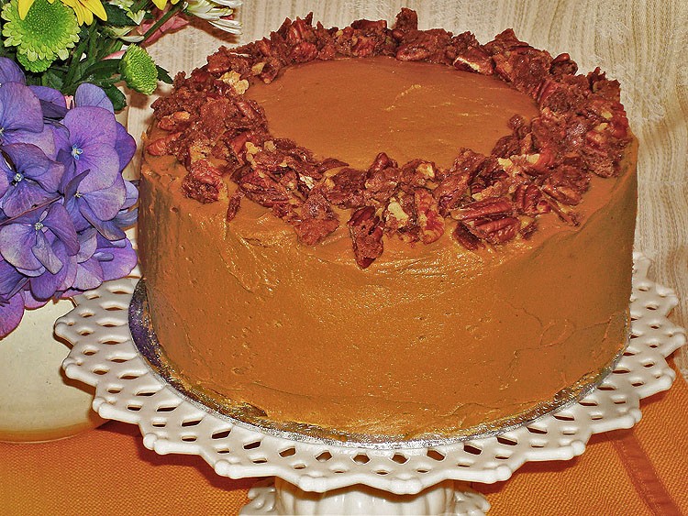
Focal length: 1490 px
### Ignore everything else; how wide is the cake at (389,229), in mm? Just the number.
232

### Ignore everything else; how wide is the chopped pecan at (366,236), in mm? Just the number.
14

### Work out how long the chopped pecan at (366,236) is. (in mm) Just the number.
27

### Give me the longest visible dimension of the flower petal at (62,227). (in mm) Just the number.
26

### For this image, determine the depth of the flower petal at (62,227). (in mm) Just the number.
718

